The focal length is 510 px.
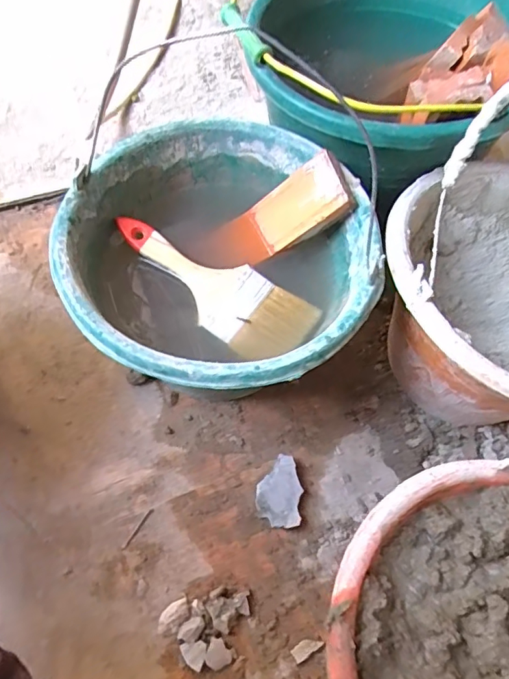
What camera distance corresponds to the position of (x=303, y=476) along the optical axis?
0.503 meters

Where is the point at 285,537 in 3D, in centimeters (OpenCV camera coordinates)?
(2.9, 18.3, 47.5)

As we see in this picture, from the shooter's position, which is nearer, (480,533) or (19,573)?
(480,533)

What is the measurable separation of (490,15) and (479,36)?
1.31 inches

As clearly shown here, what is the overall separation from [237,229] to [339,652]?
375mm

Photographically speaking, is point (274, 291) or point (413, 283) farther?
point (274, 291)

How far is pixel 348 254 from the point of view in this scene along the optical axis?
1.514ft

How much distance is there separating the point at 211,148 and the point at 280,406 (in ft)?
0.878

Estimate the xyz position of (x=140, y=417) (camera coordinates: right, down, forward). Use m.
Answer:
(-0.115, 0.079, 0.521)

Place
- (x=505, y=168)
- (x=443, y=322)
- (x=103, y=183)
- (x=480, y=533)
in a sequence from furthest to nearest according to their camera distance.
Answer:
(x=505, y=168) > (x=103, y=183) > (x=443, y=322) > (x=480, y=533)

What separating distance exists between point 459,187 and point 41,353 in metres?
0.463

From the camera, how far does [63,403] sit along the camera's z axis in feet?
1.727

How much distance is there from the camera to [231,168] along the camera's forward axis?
20.26 inches

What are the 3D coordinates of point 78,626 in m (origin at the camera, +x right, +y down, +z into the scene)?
(-0.147, 0.240, 0.429)

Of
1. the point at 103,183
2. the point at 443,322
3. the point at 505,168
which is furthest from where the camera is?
the point at 505,168

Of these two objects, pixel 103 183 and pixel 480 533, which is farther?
pixel 103 183

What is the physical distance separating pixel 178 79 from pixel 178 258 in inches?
17.74

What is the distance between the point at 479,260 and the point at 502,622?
33.9cm

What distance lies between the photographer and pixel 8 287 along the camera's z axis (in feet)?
1.955

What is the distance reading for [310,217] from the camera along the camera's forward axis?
1.515 ft

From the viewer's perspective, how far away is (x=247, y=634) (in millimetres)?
431

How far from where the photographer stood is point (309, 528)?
0.480 metres

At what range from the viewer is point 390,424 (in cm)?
51.2
